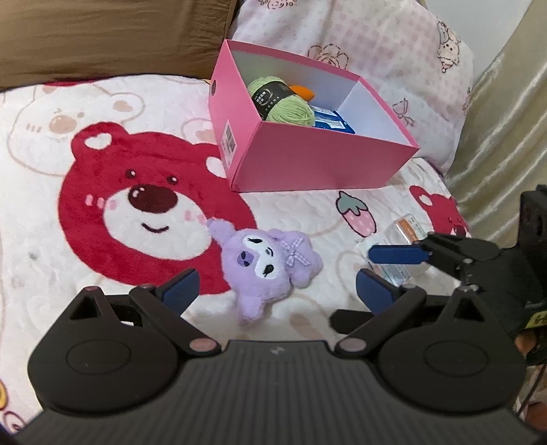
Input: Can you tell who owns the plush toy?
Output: No, the photo doesn't show that.
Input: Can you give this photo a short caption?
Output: Gripper reaching toward a purple plush near a pink box
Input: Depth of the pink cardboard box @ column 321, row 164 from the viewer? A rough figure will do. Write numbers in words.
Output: Three hundred four millimetres
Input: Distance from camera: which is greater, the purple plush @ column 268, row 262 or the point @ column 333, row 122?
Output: The point @ column 333, row 122
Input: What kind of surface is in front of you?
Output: It's a light fabric surface printed with cartoon bears and other designs, like bedding.
